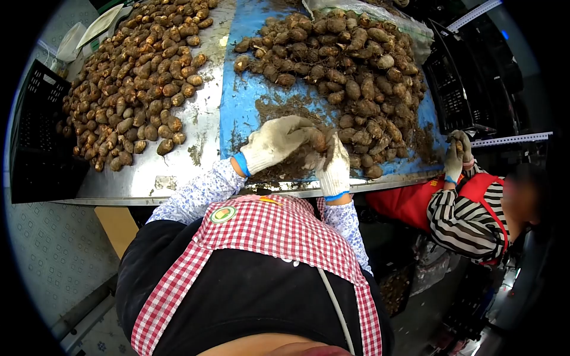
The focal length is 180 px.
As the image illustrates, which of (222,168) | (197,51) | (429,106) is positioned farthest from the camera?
(429,106)

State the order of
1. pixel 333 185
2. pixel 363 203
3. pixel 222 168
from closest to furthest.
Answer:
pixel 222 168
pixel 333 185
pixel 363 203

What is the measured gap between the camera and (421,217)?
559mm

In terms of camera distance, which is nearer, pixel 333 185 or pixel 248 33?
pixel 333 185

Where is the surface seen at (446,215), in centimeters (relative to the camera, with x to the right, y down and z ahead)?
(55.5, 13.1, 41.8)

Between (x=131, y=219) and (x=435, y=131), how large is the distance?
4.758 ft

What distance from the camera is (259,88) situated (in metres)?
0.506

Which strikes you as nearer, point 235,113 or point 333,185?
point 333,185

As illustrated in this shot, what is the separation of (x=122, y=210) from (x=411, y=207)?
124.7 cm

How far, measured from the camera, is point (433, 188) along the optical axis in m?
0.555

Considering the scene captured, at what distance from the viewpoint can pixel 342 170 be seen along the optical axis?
1.115 feet

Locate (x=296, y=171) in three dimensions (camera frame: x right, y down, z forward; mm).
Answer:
(38, -13, 499)

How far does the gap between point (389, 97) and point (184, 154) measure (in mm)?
609

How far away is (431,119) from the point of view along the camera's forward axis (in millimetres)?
626

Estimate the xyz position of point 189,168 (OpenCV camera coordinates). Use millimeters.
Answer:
(-262, -22, 469)

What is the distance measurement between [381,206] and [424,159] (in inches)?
13.83

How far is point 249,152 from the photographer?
1.044 feet

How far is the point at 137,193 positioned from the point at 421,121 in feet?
3.685

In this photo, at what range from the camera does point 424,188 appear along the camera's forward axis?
22.84 inches

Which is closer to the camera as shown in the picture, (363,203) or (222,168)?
(222,168)

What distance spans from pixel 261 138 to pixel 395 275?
1.516 meters

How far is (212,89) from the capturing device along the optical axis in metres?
0.488

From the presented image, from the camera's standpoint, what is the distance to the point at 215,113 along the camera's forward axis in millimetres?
486
